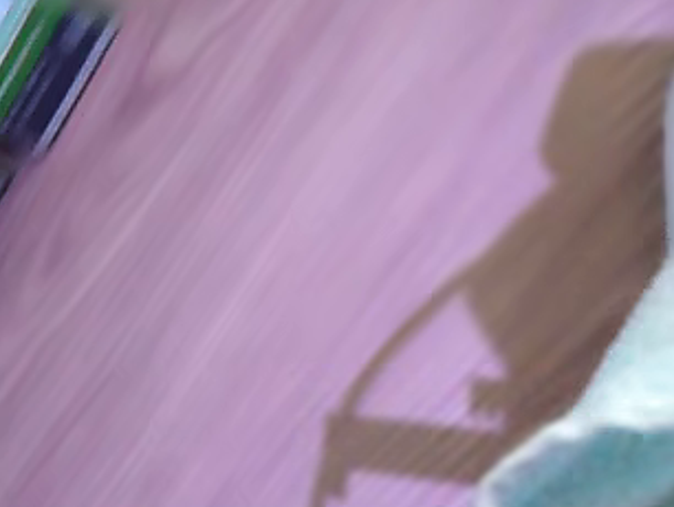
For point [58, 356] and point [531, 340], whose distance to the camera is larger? point [58, 356]
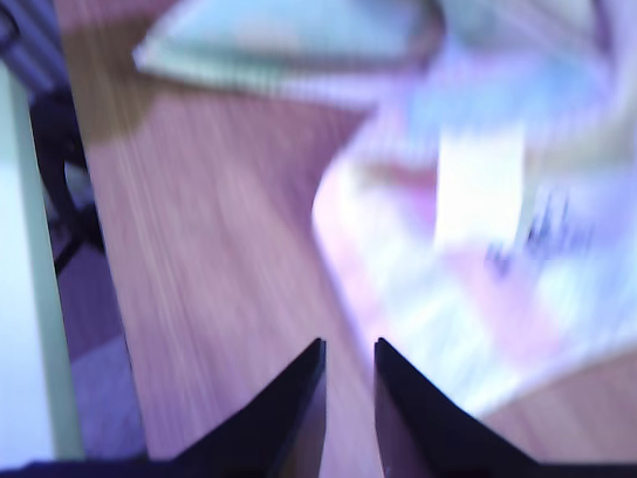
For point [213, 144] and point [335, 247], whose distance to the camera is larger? point [213, 144]
